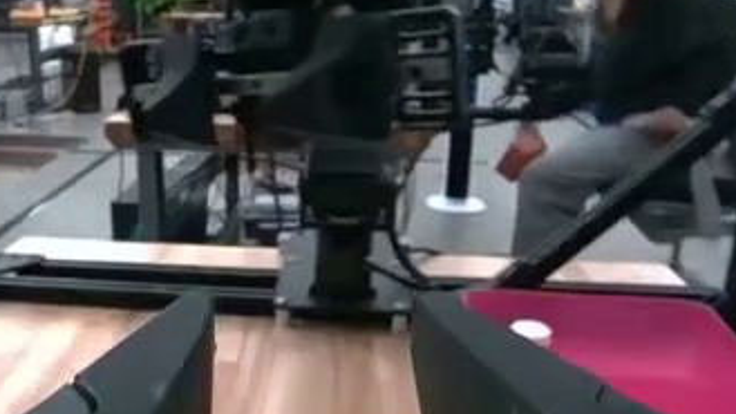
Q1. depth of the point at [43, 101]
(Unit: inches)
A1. 204.4 in

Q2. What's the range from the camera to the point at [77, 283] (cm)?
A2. 71.8 cm

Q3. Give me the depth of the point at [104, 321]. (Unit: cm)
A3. 67.2 cm

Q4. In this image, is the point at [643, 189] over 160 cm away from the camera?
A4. no

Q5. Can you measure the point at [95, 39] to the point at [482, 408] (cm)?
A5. 524.9 cm

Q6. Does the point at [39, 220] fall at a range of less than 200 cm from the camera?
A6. no

